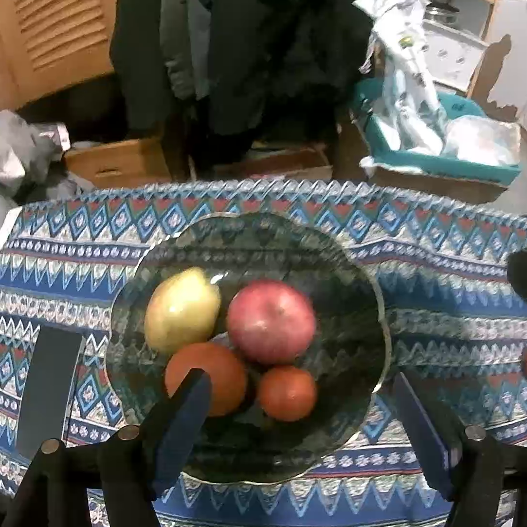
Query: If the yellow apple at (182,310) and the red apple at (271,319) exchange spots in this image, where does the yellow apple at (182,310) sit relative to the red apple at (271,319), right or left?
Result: Right
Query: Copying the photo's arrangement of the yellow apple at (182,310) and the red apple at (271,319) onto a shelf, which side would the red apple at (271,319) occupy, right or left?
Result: Right
